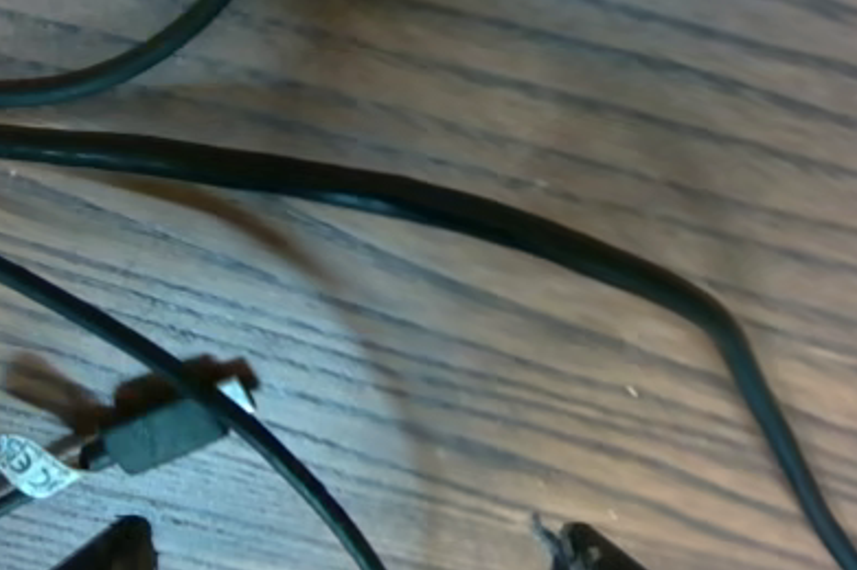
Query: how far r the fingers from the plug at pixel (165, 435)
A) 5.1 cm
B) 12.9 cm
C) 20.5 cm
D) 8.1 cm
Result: A) 5.1 cm
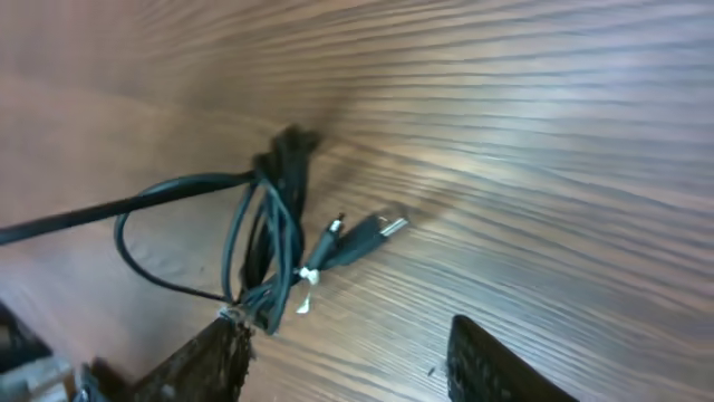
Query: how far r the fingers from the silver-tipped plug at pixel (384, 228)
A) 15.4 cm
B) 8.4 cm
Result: A) 15.4 cm
